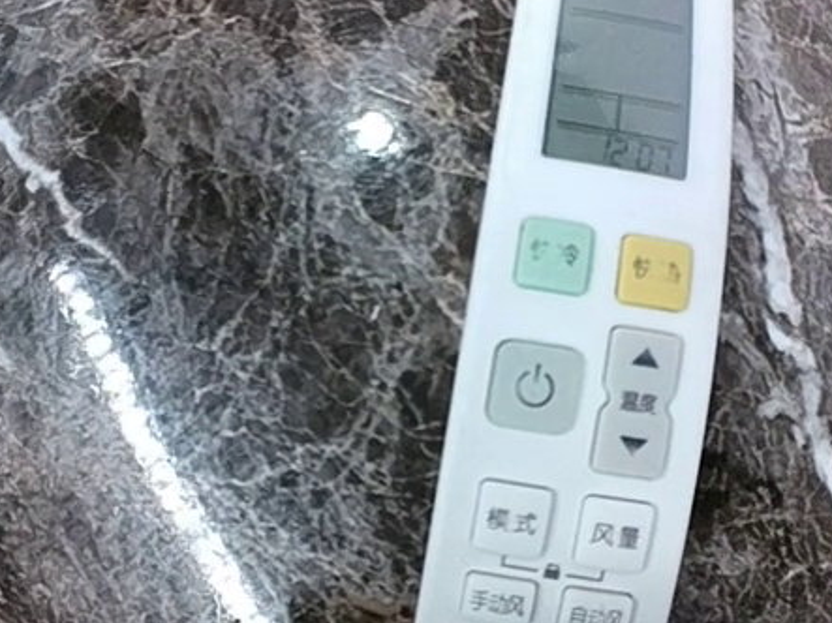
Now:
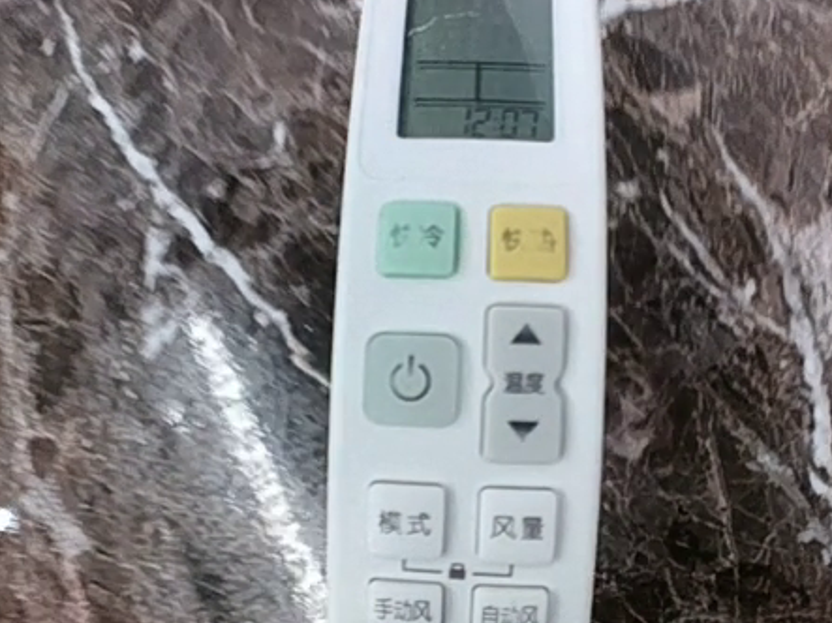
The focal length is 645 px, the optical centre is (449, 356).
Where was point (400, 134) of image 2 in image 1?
moved
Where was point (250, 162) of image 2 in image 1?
[31, 7]
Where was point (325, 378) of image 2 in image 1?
[103, 245]
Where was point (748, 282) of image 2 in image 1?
hidden
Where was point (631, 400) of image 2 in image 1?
hidden
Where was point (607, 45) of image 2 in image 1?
out of view
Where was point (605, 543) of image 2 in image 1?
hidden
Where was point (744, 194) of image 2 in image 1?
out of view
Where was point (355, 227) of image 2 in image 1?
moved
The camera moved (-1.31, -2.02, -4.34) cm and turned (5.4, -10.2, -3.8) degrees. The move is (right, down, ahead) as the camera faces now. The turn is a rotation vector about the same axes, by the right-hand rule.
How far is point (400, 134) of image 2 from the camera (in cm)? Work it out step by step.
Match in image 1: it moved, so can't triangulate
Depth ~ 8.1 cm
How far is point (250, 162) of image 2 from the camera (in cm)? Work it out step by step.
Match in image 1: (31, 7)
Lens distortion: too large to triangulate
Depth ~ 19.0 cm
